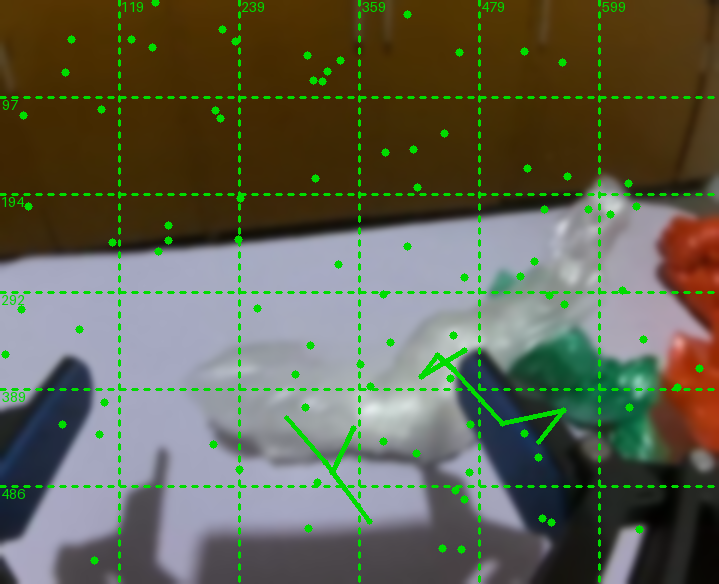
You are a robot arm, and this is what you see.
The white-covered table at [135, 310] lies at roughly 224 mm from the camera.
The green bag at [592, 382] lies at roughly 178 mm from the camera.
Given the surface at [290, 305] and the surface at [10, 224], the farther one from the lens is the surface at [10, 224].
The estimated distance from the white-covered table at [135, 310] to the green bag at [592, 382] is 239 mm.
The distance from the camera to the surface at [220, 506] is 156 mm.
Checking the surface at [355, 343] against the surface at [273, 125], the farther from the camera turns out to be the surface at [273, 125].
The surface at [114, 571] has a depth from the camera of 126 mm.
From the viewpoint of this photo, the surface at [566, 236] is 167 mm away.
